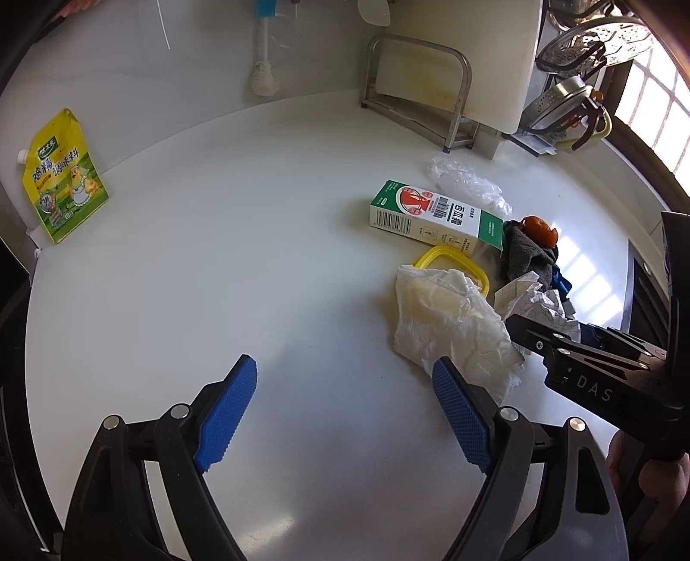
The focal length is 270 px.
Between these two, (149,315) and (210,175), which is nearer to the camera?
(149,315)

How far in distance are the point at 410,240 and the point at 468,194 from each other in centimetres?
8.5

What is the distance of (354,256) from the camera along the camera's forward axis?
221 millimetres

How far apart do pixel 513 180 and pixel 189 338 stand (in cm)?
47.2

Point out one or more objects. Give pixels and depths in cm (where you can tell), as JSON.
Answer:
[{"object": "white tissue", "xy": [449, 319], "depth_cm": 16.3}, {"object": "cutting board rack", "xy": [423, 86], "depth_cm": 31.6}, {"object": "carton", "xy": [431, 216], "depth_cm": 21.2}, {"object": "yellow seasoning pouch", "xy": [65, 177]}]

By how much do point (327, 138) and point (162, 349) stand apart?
340mm

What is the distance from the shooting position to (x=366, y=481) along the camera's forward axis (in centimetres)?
12.9

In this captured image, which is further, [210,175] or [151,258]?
[210,175]

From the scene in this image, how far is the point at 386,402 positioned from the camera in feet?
0.520

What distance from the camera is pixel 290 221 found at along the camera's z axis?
24.0cm

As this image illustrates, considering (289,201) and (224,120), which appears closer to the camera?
(289,201)

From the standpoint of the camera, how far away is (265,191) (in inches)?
10.40

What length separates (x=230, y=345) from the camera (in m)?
0.171

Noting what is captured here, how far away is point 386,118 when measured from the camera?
413 millimetres

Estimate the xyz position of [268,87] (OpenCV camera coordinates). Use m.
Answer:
(-0.121, -0.316, 0.314)

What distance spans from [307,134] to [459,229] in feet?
0.918

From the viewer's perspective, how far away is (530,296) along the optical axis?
15.9cm

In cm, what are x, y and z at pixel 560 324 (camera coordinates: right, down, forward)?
(15.7, 2.6, 14.4)
